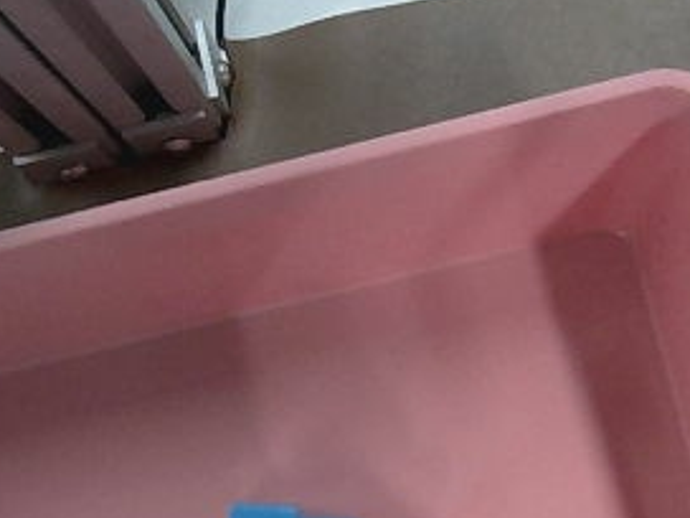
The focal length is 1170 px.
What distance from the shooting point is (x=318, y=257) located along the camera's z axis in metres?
0.322

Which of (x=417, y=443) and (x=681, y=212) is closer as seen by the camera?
(x=681, y=212)

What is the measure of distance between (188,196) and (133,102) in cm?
8.4

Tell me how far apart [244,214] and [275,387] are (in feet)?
0.300

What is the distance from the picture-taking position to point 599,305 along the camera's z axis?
13.63 inches

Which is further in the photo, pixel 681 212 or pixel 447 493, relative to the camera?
pixel 447 493

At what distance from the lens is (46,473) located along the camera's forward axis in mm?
356

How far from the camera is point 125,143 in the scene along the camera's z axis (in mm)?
361

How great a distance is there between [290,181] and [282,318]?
101 millimetres

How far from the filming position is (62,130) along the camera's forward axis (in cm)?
34.3

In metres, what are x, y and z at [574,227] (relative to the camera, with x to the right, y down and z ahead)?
(0.067, -0.009, 0.342)

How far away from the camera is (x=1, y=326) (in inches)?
12.62

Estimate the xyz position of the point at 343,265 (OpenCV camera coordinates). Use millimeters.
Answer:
(0, 2, 332)

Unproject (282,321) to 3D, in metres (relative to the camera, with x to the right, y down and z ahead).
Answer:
(-0.019, 0.019, 0.357)

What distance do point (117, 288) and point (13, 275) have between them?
0.033m

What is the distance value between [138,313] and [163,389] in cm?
3.2

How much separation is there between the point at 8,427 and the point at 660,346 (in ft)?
0.647

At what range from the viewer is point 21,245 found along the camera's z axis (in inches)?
10.45

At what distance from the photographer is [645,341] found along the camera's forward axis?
0.342m

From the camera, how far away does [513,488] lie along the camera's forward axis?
13.31 inches

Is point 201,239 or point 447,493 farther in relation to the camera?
point 447,493
